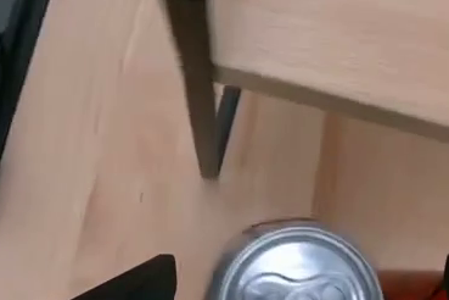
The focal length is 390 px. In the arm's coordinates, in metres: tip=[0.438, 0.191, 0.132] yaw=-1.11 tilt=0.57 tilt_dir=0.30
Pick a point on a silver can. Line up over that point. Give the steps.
Silver can: pixel (296, 299)
Where the gripper would land: (303, 267)
Error right in the image ≈ -0.003 m
Error up in the image ≈ -0.010 m
Image right, in the arm's axes = (cos(yaw), sin(yaw)) = (cos(-1.11), sin(-1.11)) = (0.445, -0.896)
Image up, in the arm's axes = (-sin(yaw), cos(yaw)) = (0.896, 0.445)
Move = error right * image right + error up * image up = -0.003 * (0.445, -0.896) + (-0.010) * (0.896, 0.445) = (-0.010, -0.002) m
Goal = tip + move = (0.438, 0.191) + (-0.010, -0.002) = (0.428, 0.189) m
Distance to move = sqrt((-0.010)^2 + (-0.002)^2) = 0.010 m
Lined up to begin with (within 0.02 m)? 0.010 < 0.02, so yes
